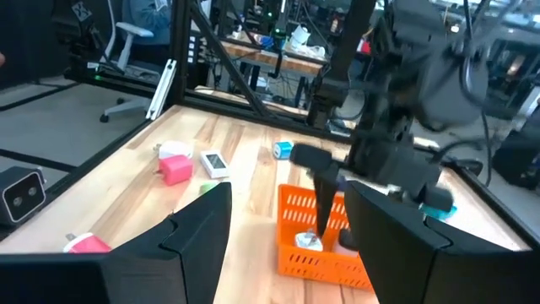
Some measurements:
Operator: How far is the white charger at x=173, y=148 beyond where the jaws currently end, along the gripper axis, in metres?
Robot: 0.335 m
Operator: Left/right offset of the white charger at x=173, y=148 with respect to the end effector, in metres?
Robot: left: 0.171 m
